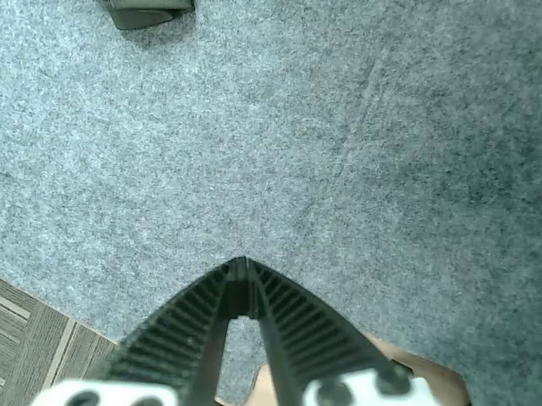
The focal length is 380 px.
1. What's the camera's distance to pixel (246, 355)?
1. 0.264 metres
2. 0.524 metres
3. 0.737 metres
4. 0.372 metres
1
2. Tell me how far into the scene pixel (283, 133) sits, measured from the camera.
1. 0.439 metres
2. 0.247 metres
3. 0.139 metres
2
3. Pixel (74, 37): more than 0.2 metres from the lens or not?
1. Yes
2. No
1
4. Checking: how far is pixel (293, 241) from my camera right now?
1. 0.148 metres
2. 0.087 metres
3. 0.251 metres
3
